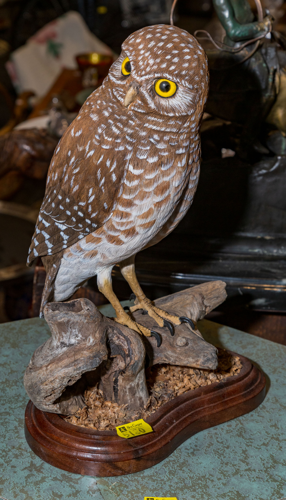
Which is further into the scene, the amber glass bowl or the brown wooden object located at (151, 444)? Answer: the amber glass bowl
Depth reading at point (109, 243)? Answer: about 516 millimeters
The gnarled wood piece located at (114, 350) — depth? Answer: about 517 millimeters
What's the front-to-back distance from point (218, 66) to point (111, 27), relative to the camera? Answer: about 1055 millimeters
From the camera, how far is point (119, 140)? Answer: about 493 millimeters
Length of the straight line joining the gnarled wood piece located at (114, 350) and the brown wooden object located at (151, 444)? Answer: about 73 millimeters
